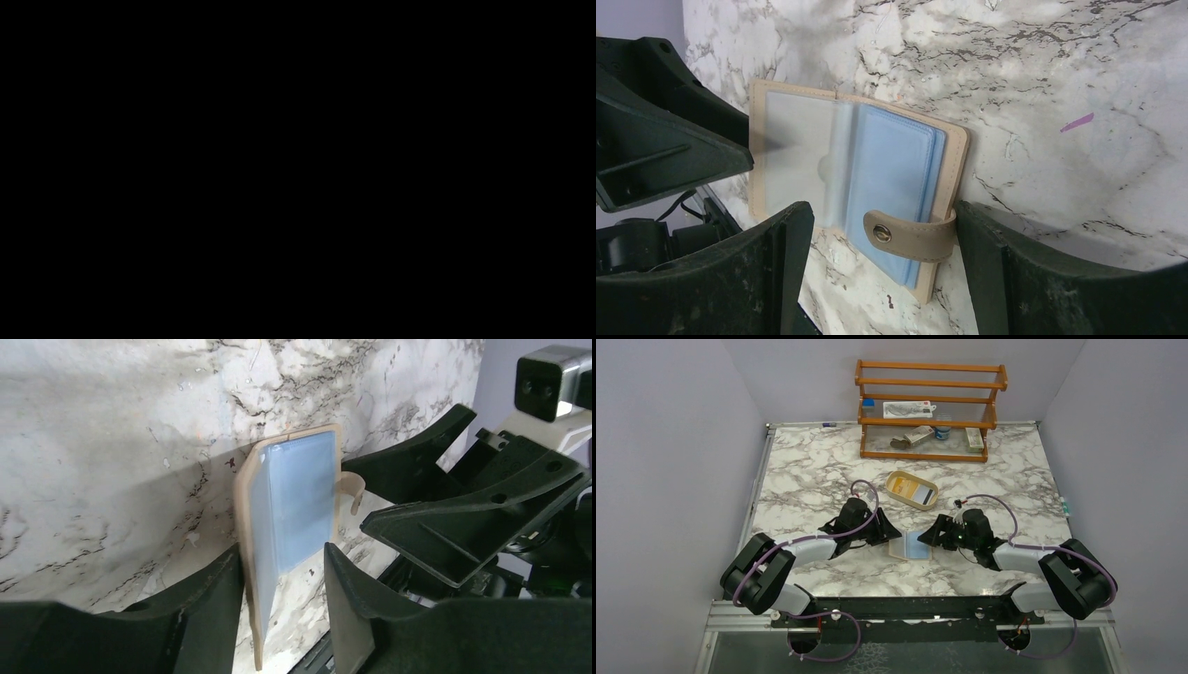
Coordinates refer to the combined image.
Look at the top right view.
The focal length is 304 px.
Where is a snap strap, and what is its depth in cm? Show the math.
Pixel: (907, 235)
Endpoints: (867, 237), (955, 235)
Size in pixels = √((955 − 867)² + (237 − 235)²) = 88 px
Actual size ≈ 4.2 cm
Distance = focal length × actual size ÷ size in pixels = 304 × 4.2 ÷ 88 = 14.5 cm
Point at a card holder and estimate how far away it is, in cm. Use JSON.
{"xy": [890, 167], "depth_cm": 17.8}
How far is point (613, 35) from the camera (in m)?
0.517
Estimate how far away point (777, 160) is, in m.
0.214
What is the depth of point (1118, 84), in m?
0.102
